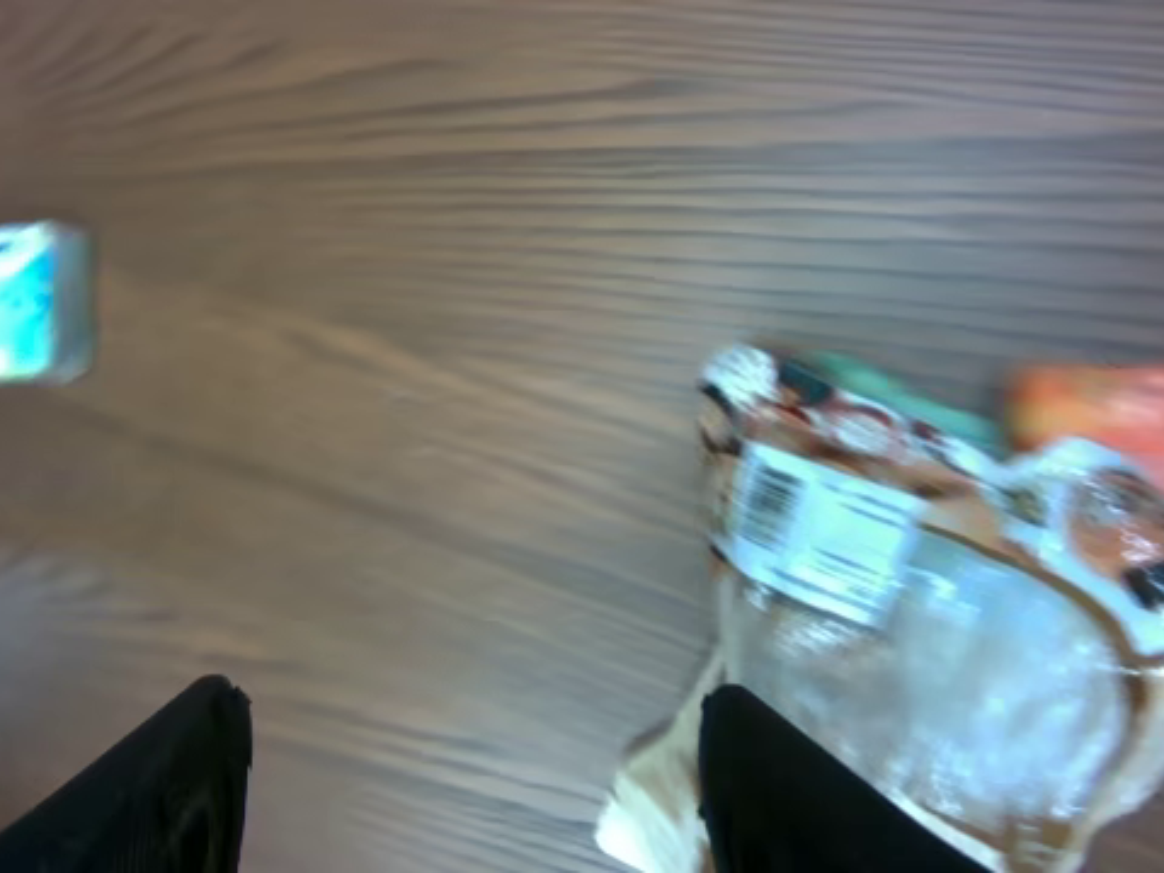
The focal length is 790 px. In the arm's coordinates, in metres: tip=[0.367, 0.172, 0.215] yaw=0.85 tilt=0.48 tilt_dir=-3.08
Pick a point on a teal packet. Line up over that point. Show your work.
Teal packet: pixel (23, 258)
Going straight down, the gripper lands at: (696, 474)
Error right in the image ≈ -0.325 m
Error up in the image ≈ 0.093 m
Image right, in the arm's axes = (cos(yaw), sin(yaw)) = (cos(0.85), sin(0.85)) = (0.660, 0.751)
Image up, in the arm's axes = (-sin(yaw), cos(yaw)) = (-0.751, 0.660)
Move = error right × image right + error up × image up = -0.325 × (0.660, 0.751) + 0.093 × (-0.751, 0.660) = (-0.284, -0.183) m
Goal = tip + move = (0.367, 0.172) + (-0.284, -0.183) = (0.083, -0.011) m
Distance to move = √((-0.284)² + (-0.183)²) = 0.338 m
Lined up already (within 0.02 m)? 0.338 ≥ 0.02, so no
